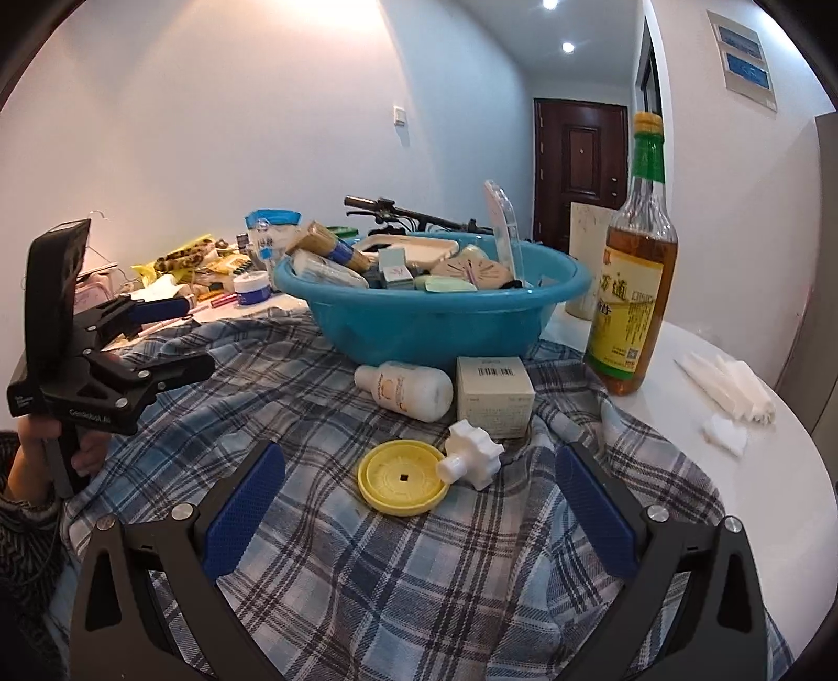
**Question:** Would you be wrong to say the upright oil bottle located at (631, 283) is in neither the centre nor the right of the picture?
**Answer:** yes

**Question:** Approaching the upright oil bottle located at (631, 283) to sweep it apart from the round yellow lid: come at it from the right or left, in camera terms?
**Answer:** left

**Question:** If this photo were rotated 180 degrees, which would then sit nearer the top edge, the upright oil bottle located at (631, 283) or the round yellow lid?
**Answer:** the round yellow lid

